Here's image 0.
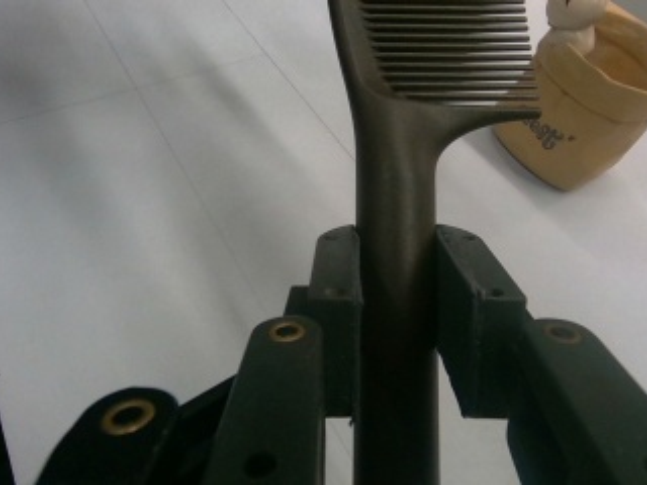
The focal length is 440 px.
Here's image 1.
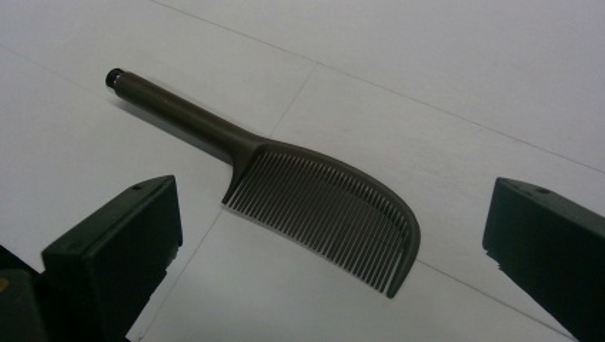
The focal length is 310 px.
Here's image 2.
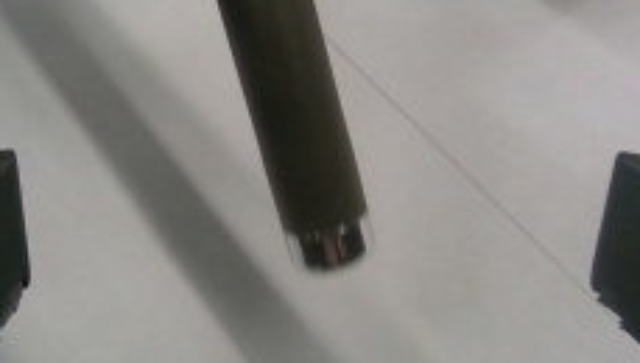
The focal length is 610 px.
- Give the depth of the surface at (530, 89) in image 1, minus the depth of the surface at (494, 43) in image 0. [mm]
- 108 millimeters
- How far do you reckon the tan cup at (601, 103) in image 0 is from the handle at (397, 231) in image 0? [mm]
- 198 millimeters
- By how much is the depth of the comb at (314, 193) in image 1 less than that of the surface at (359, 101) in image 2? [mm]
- 39 millimeters
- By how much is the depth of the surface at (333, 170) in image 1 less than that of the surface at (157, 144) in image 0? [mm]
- 85 millimeters
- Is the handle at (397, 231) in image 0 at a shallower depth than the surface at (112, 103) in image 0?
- yes
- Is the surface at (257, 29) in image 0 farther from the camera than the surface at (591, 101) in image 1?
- yes
